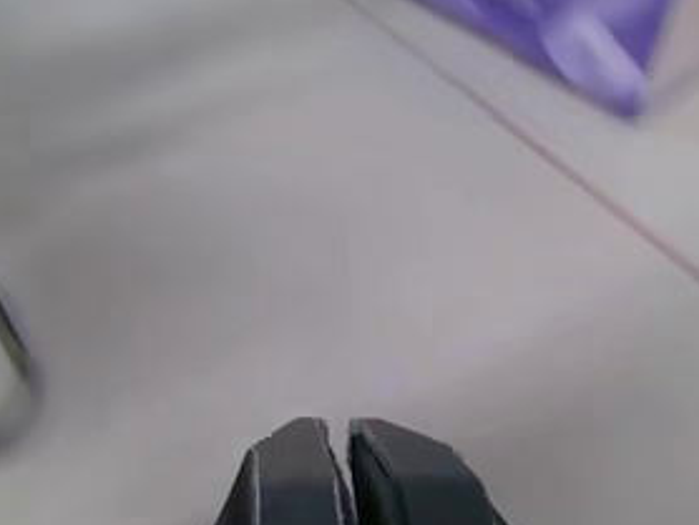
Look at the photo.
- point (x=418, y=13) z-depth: 36 centimetres
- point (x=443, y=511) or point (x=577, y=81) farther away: point (x=577, y=81)
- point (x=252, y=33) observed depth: 35 centimetres
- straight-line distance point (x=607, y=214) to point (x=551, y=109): 5 centimetres
